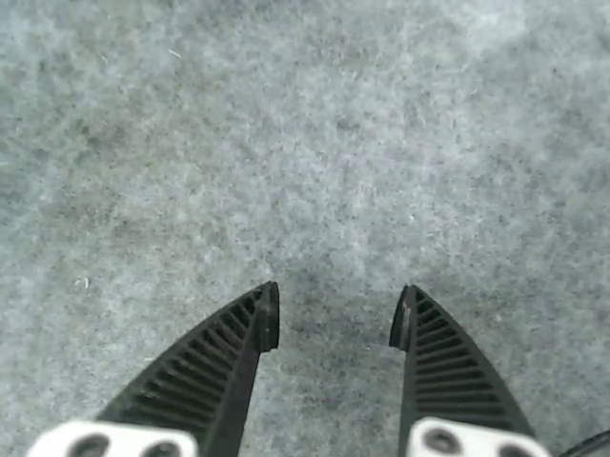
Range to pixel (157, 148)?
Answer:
Estimated at 14.1 cm.
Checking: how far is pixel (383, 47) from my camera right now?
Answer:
That's 14.4 cm.
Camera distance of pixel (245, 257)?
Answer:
It's roughly 13.7 cm from the lens.
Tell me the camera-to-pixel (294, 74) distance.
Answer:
14.3 cm, roughly.
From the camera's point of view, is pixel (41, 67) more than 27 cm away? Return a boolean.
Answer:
False
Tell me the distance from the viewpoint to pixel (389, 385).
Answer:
13.4 cm, roughly.
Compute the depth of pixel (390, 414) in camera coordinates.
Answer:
Depth: 13.3 cm.
